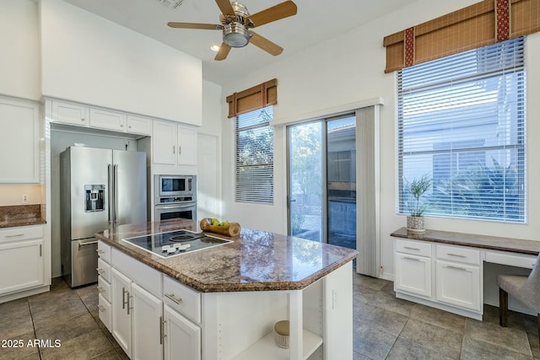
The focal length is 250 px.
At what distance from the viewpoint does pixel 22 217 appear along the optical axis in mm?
3219

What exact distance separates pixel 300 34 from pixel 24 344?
4.57 metres

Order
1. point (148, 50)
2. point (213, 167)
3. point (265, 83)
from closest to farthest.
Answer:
point (148, 50), point (265, 83), point (213, 167)

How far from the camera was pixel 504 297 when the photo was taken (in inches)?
86.4

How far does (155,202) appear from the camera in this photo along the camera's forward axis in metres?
3.87

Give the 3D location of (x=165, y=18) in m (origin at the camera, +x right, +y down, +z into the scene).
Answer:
(-1.38, -2.14, 3.33)

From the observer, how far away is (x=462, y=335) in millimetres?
2092

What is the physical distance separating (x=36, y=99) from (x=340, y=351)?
408cm

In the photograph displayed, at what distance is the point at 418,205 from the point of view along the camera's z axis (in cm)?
308

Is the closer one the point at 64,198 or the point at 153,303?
the point at 153,303

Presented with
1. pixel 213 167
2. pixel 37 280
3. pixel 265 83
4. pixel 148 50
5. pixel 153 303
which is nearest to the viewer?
pixel 153 303

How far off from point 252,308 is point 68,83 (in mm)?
3411

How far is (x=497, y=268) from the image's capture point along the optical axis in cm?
255

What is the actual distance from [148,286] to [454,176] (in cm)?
320

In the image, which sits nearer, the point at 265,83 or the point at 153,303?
the point at 153,303

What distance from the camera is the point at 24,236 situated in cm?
285

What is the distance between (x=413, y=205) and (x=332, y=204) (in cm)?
113

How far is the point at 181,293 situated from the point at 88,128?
10.4ft

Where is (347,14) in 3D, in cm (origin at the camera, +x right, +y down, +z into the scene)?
(100, -215, 328)

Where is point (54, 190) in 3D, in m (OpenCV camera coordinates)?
(-3.00, 0.14, 3.51)

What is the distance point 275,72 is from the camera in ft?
15.1

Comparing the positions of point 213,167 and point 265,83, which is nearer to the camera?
point 265,83

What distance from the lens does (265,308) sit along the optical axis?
147 cm
